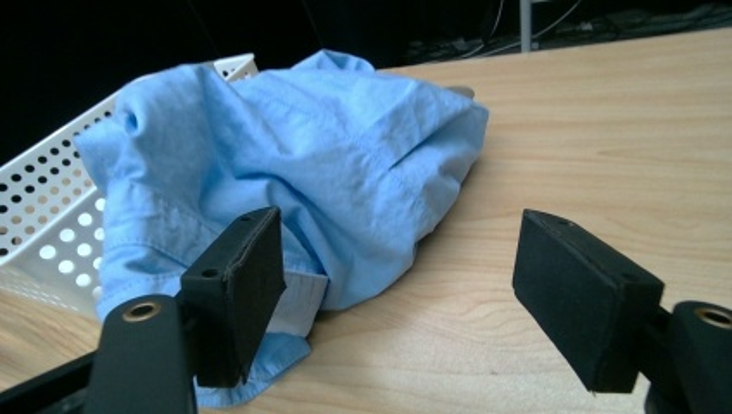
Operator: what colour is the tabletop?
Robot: The tabletop is a light wood tan.
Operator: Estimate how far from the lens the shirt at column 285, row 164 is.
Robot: ~185 millimeters
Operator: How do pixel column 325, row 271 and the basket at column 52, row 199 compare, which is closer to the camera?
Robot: Pixel column 325, row 271
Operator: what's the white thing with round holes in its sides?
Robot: It's a perforated basket, probably plastic.
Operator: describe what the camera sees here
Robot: A crumpled light blue garment hangs over a white perforated basket onto a wooden table, with two black gripper fingers in the foreground.
